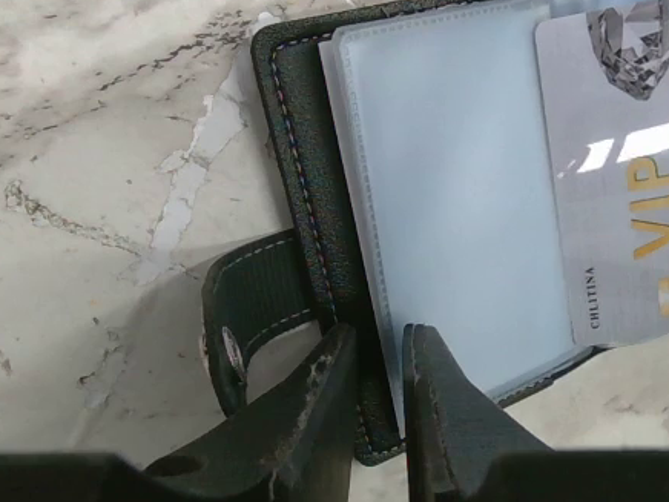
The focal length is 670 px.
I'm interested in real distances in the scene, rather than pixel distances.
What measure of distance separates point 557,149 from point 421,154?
0.123ft

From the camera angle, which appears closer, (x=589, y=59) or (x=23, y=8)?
(x=23, y=8)

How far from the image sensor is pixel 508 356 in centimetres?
16.4

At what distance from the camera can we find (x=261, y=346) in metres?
0.146

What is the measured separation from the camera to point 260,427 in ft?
0.292

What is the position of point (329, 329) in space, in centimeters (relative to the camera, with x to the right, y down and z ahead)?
(-0.1, 1.6, 13.8)

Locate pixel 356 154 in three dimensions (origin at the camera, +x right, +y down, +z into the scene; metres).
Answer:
(0.005, -0.020, 0.137)

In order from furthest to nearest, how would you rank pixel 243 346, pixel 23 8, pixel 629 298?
pixel 629 298
pixel 243 346
pixel 23 8

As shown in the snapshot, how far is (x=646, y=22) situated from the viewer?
151 mm

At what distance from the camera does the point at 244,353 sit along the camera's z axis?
14.4cm

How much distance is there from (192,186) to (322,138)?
0.028 m

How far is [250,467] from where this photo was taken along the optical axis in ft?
0.241

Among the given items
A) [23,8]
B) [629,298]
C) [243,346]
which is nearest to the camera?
[23,8]

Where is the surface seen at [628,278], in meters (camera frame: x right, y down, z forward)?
(0.078, 0.007, 0.168)

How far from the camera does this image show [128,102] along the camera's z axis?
13.1cm

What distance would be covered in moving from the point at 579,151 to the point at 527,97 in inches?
0.78

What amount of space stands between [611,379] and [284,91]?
13.0 cm

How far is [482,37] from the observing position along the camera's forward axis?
143mm

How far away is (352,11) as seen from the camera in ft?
0.460

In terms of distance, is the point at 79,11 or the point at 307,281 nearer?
the point at 79,11

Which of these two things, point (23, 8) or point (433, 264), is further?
point (433, 264)

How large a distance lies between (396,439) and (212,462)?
0.296 ft
